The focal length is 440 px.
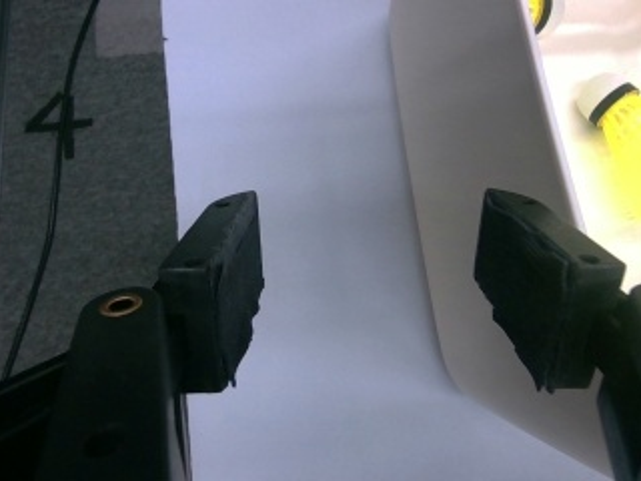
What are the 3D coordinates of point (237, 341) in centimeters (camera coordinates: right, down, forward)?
(-1.7, 2.1, 8.9)

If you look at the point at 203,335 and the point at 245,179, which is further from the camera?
the point at 245,179

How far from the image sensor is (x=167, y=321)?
7.8cm

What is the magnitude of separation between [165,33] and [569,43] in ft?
0.810

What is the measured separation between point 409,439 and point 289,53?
227 mm

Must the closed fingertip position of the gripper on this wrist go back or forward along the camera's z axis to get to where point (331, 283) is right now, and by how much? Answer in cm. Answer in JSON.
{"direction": "forward", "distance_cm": 12.6}

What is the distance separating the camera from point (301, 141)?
0.250 m

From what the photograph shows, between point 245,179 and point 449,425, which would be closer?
point 449,425

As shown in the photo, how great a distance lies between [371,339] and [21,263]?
3.003 feet

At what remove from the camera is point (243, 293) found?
0.094 meters

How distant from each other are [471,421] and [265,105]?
0.680 ft

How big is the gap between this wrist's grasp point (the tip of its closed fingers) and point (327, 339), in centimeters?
13.3

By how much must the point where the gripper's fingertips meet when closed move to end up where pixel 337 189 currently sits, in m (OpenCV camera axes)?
(0.000, -0.024, 0.137)

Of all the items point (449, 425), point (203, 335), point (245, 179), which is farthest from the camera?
point (245, 179)

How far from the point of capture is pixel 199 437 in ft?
0.710

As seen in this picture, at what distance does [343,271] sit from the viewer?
235mm

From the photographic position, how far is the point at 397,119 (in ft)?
0.832

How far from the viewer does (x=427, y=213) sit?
21.9cm

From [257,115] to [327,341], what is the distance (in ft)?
0.439

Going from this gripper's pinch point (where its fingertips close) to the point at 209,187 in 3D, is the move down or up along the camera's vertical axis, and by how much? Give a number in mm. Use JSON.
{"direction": "up", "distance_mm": 25}

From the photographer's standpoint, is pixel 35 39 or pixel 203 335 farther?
pixel 35 39

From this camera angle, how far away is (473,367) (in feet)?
0.610

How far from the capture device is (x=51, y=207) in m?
0.919

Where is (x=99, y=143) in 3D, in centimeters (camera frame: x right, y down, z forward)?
(-47.1, -20.8, 94.8)

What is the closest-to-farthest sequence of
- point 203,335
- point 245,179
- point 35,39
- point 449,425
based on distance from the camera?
point 203,335, point 449,425, point 245,179, point 35,39

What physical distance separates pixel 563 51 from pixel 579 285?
0.815 ft

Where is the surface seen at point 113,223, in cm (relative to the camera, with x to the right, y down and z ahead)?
(-42.5, -3.5, 91.3)
